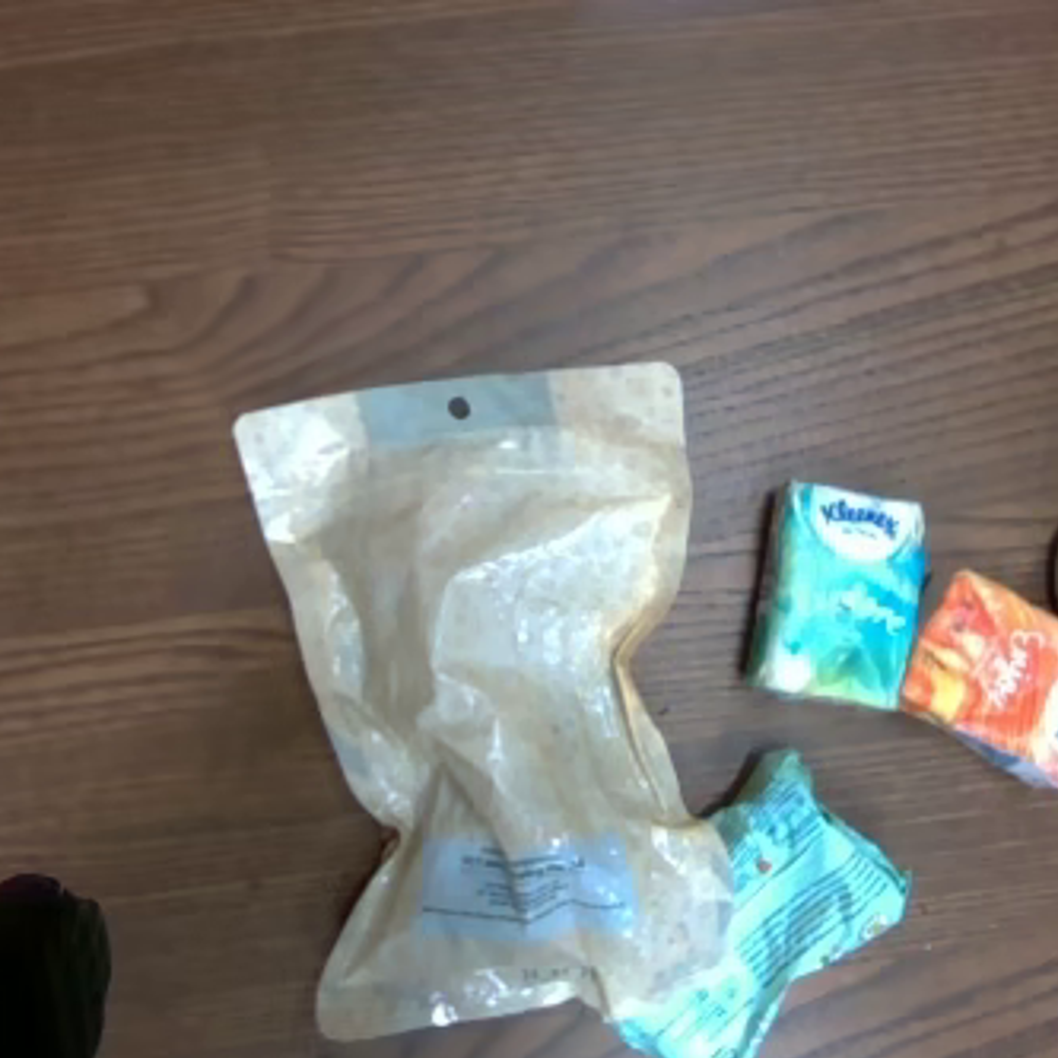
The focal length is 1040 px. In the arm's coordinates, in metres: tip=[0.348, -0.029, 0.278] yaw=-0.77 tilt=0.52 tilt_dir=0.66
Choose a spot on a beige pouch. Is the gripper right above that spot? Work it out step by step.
Beige pouch: pixel (497, 732)
Where the gripper would land: (514, 724)
Offset right in the picture ≈ -0.005 m
Offset up in the picture ≈ -0.002 m
Picture right, in the arm's axes = (cos(yaw), sin(yaw)) = (cos(-0.77), sin(-0.77)) = (0.718, -0.696)
Picture up, in the arm's axes = (-sin(yaw), cos(yaw)) = (0.696, 0.718)
Move = offset right × picture right + offset up × picture up = -0.005 × (0.718, -0.696) + (-0.002) × (0.696, 0.718) = (-0.005, 0.002) m
Goal = tip + move = (0.348, -0.029) + (-0.005, 0.002) = (0.343, -0.027) m
Distance to move = √((-0.005)² + 0.002²) = 0.005 m
Lined up (within 0.02 m)? 0.005 < 0.02, so yes
